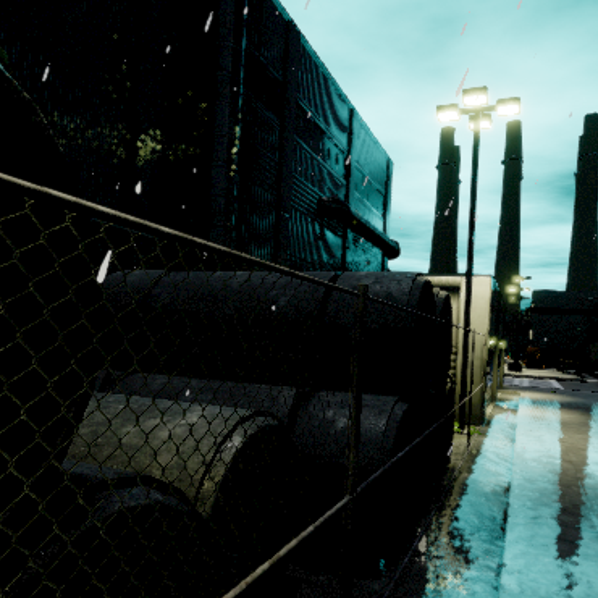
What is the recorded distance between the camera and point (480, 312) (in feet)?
56.1

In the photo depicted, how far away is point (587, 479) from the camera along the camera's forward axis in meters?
9.80

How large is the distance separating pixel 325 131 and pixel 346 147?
3.05 m

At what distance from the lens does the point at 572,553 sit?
20.0ft

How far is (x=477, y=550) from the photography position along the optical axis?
6626 mm

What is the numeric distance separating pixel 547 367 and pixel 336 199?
5824 centimetres

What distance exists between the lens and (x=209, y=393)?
7.21m

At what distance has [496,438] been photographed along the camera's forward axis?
14816 millimetres

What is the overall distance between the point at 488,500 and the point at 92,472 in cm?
829

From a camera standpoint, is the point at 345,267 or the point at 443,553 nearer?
the point at 443,553

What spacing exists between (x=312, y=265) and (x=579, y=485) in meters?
16.4

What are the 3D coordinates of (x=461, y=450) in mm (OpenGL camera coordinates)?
(4188, -3886, -12795)

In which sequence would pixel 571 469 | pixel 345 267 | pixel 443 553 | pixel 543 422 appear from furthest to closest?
pixel 345 267 → pixel 543 422 → pixel 571 469 → pixel 443 553

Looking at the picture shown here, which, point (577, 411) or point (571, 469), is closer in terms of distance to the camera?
point (571, 469)

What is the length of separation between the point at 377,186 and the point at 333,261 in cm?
939

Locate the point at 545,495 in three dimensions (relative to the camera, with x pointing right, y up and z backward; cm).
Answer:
(431, -343, -858)

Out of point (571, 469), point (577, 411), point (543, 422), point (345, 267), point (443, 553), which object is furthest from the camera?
point (345, 267)

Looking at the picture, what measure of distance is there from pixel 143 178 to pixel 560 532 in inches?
466

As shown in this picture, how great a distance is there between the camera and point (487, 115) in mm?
16483

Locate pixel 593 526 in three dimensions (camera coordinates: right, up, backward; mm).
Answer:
(4325, -3323, -7125)

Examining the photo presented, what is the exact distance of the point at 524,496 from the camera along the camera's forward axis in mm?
8438

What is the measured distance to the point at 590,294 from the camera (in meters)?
69.0
